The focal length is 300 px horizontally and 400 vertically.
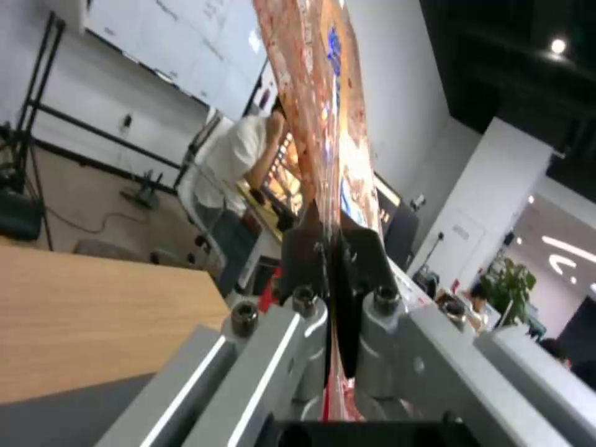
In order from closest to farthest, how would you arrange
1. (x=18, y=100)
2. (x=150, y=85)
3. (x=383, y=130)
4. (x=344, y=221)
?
1. (x=344, y=221)
2. (x=18, y=100)
3. (x=150, y=85)
4. (x=383, y=130)

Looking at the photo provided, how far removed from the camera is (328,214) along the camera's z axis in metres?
0.126

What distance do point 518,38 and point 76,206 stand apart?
4875mm

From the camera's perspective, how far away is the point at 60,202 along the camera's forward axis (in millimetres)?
1968

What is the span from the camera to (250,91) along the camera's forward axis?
3164 mm

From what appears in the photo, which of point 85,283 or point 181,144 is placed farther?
point 181,144

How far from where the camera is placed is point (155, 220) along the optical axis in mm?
2578

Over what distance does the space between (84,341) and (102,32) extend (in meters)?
2.227

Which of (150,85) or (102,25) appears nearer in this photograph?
(102,25)

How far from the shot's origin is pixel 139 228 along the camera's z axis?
234.5 centimetres

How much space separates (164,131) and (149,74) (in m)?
0.414

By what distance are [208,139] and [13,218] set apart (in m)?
1.039

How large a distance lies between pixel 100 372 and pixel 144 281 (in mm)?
217

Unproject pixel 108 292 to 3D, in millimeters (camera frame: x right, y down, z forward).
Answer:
(-339, 93, 533)

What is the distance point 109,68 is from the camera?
90.77 inches

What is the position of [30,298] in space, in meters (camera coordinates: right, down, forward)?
(-0.389, 0.082, 0.431)

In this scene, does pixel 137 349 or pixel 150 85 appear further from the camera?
pixel 150 85

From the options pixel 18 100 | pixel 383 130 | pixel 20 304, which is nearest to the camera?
pixel 20 304

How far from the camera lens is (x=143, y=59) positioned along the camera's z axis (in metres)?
2.295

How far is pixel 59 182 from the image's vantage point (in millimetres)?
2106

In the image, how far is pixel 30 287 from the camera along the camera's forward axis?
17.38 inches

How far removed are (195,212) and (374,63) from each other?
305.7cm

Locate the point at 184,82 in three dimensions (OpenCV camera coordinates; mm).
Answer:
(-983, -914, 2604)
